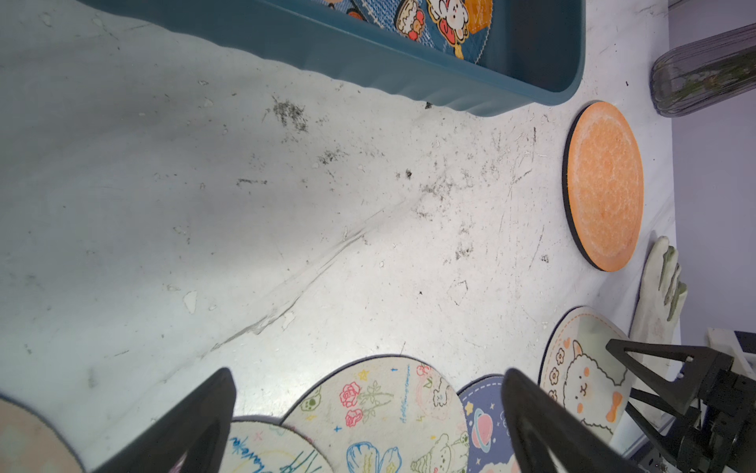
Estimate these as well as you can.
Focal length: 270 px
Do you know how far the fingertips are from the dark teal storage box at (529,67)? 10.8 inches.
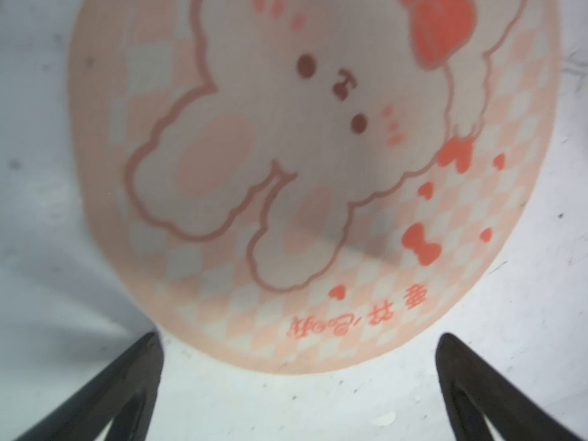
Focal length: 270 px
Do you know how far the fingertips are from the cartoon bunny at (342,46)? 3.7 inches.
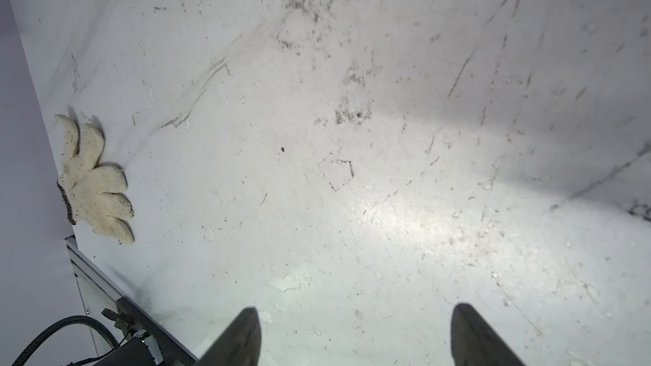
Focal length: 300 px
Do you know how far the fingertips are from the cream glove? 17.7 inches.
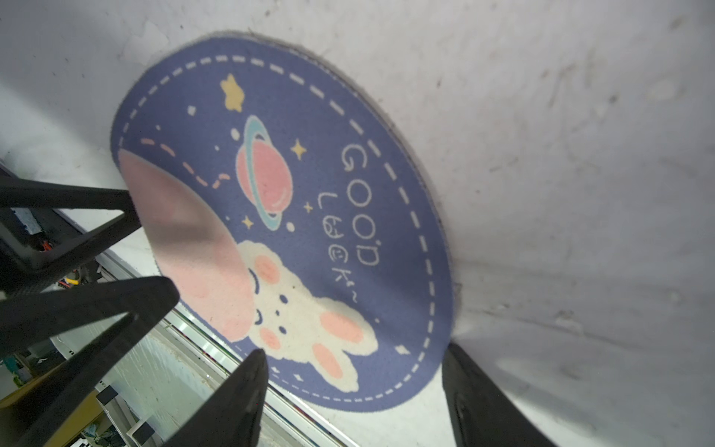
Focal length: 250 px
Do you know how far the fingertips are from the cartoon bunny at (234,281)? 3.3 inches.
